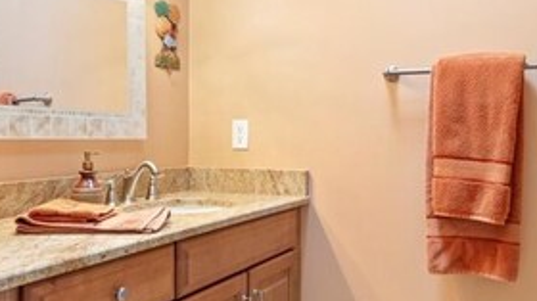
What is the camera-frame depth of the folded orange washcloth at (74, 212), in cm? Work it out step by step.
Edge pixels: (25, 211), (115, 213)
Real size across the view ≈ 21.9 cm
Apparent size = sqrt((115 - 25)^2 + (213 - 211)^2) = 90 px
Focal length ≈ 580 px
Depth = focal length * real size / apparent size = 580 * 21.9 / 90 = 141.1 cm
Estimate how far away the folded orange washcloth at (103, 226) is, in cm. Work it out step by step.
Edge pixels: (16, 230), (170, 218)
Real size across the view ≈ 36.7 cm
Apparent size = sqrt((170 - 16)^2 + (230 - 218)^2) = 154 px
Depth = focal length * real size / apparent size = 580 * 36.7 / 154 = 138.2 cm
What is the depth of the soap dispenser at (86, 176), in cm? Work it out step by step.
Edge pixels: (90, 151), (84, 201)
Real size across the view ≈ 15.1 cm
Apparent size = sqrt((90 - 84)^2 + (201 - 151)^2) = 50 px
Depth = focal length * real size / apparent size = 580 * 15.1 / 50 = 175.2 cm
